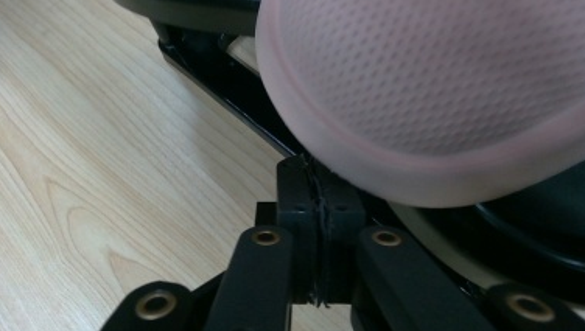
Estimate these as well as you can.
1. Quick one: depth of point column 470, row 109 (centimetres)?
Approximately 6.5 cm
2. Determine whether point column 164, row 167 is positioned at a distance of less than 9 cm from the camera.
No
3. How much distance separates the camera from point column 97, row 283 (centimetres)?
Approximately 19.4 cm
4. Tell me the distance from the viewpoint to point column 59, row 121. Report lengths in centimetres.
Approximately 23.5 cm
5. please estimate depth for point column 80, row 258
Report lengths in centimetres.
Approximately 20.0 cm
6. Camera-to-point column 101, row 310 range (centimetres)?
Approximately 18.9 cm
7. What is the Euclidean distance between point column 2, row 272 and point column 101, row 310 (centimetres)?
Approximately 7.1 cm
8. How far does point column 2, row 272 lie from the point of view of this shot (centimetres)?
Approximately 19.9 cm
